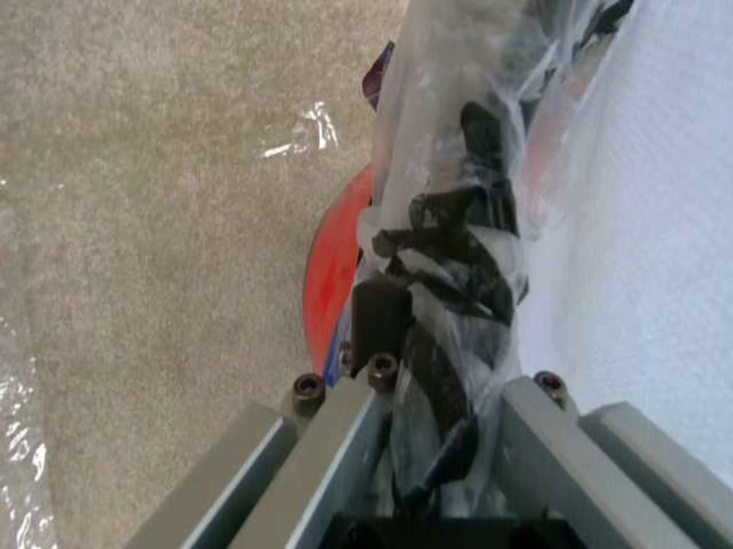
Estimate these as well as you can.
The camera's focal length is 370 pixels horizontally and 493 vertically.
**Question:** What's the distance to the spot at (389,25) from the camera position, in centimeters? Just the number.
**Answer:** 48.4

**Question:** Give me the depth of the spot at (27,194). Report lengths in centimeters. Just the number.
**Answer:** 32.7

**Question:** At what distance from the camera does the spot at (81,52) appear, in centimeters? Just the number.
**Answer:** 35.6

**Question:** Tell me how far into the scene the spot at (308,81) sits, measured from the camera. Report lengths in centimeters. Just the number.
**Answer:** 43.2

